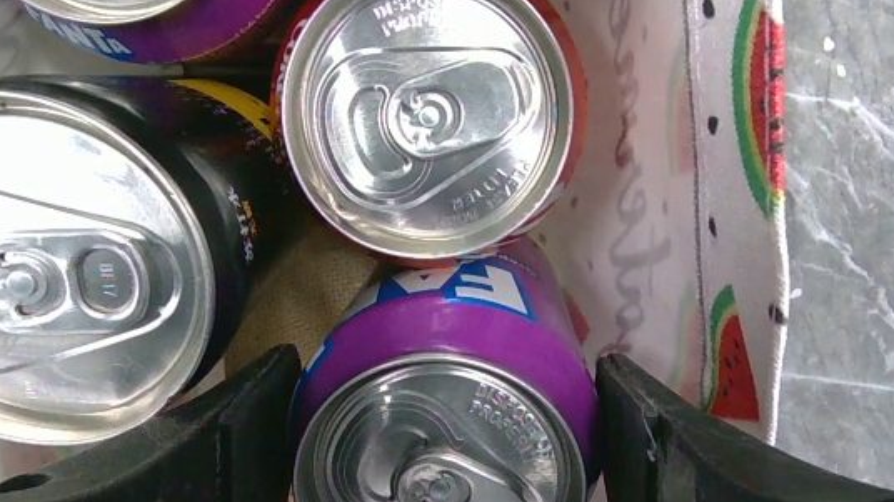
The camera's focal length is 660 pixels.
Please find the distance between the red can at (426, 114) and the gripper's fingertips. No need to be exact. around 0.06m
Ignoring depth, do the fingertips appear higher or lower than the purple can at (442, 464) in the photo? higher
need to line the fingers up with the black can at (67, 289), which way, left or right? left
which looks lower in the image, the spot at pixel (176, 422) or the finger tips the spot at pixel (176, 422)
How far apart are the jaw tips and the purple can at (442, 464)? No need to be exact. around 0.04m
